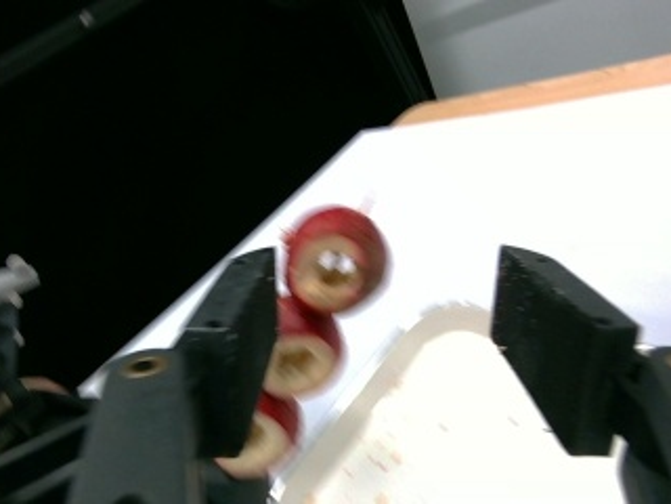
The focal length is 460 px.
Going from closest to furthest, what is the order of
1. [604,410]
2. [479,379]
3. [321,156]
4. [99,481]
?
[99,481] < [604,410] < [479,379] < [321,156]

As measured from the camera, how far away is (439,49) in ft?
5.619

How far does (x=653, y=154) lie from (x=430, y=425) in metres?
0.219

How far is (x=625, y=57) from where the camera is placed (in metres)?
1.309

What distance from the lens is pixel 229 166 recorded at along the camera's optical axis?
50.57 inches

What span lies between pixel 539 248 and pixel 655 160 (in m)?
0.091

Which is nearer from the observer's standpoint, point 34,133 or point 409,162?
point 409,162

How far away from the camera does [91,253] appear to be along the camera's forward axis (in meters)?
1.125

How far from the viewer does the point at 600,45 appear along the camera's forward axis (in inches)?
52.57

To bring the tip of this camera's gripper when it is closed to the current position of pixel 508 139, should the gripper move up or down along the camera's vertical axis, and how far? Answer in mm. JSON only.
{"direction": "up", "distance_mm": 105}

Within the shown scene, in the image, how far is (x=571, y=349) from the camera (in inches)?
2.88

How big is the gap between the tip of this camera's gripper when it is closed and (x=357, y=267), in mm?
14

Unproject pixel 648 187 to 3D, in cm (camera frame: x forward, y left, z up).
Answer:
(25.9, -18.3, 3.7)

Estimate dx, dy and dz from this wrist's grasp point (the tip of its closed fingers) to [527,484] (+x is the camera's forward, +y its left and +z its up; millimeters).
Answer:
(60, -62, -83)

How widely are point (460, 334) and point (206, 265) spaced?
112.4 centimetres

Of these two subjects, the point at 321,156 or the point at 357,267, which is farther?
the point at 321,156

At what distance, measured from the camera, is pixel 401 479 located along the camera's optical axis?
7.99 inches

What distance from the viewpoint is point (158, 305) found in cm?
123.1

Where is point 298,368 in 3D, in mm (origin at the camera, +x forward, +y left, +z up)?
(135, 11, -34)

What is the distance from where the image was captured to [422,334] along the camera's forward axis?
0.256 meters

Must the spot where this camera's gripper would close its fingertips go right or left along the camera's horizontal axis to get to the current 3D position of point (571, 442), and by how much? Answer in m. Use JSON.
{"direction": "right", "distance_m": 0.028}

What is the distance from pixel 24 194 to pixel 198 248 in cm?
41.5

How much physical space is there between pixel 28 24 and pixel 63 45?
0.071 m

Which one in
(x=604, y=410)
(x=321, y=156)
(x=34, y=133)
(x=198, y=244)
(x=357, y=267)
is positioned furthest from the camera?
(x=321, y=156)

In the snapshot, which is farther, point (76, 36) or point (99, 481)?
point (76, 36)

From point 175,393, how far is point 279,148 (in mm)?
1346

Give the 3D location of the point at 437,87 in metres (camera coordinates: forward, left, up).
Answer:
(1.821, -0.410, 0.663)
